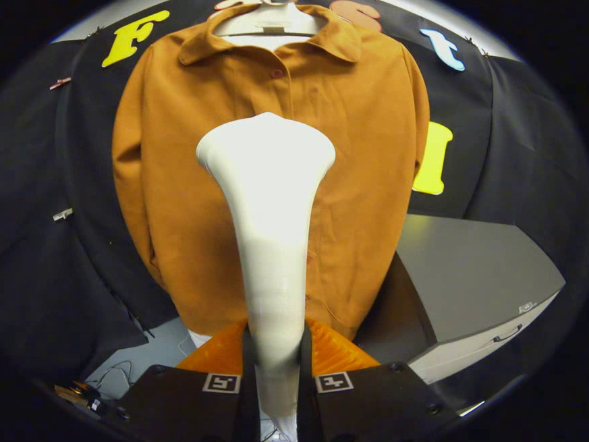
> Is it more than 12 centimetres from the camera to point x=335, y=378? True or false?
False
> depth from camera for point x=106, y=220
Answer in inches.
25.0 inches
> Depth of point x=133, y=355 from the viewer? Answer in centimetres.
87.1 centimetres
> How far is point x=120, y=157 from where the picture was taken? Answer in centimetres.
21.1 centimetres
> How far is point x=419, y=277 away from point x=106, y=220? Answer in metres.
0.985 metres
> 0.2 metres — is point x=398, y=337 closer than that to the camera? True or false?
False
